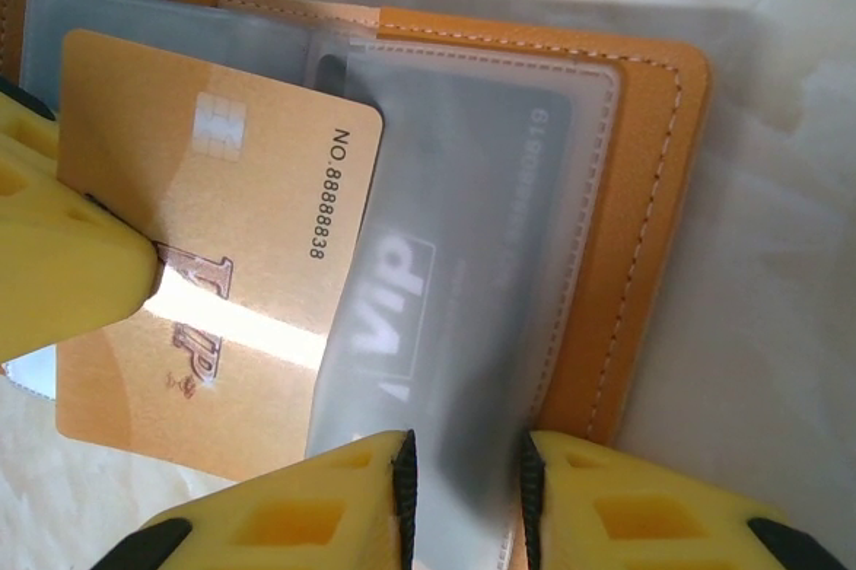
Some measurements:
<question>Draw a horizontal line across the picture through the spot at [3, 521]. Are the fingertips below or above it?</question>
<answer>above</answer>
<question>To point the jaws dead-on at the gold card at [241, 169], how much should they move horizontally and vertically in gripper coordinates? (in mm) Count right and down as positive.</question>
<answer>-43, -38</answer>
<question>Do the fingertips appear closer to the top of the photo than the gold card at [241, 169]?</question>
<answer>no</answer>
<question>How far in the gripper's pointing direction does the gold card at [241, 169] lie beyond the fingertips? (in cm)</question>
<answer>3.5</answer>
